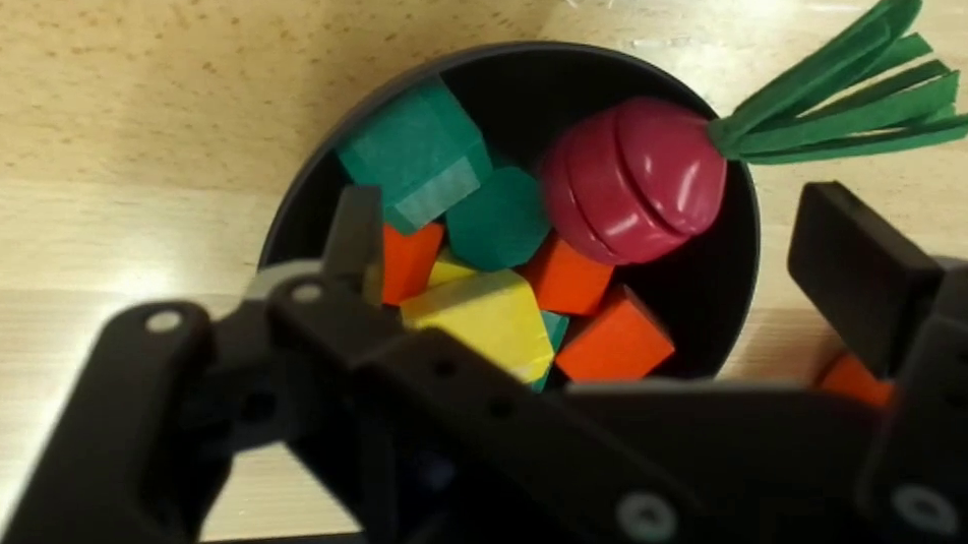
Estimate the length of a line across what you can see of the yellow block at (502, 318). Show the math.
Actual size ≈ 5.0 cm
Endpoints: (429, 283), (554, 344)
Apparent size = √((554 - 429)² + (344 - 283)²) = 139 px
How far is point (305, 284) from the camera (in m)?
0.113
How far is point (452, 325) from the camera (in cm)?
23.7
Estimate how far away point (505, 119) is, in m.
0.270
